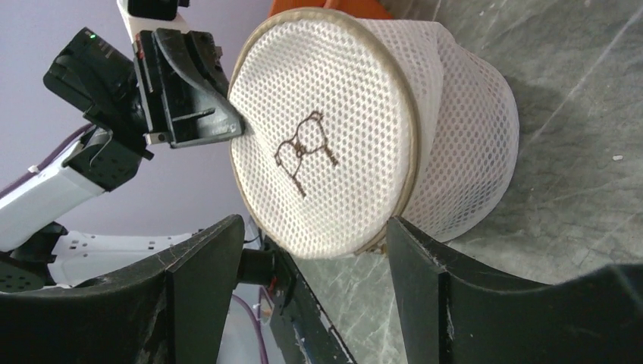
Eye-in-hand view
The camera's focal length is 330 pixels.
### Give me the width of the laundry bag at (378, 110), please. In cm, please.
12.4 centimeters.

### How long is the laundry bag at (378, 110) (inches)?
7.4 inches.

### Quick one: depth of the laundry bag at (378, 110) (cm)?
16.8 centimeters.

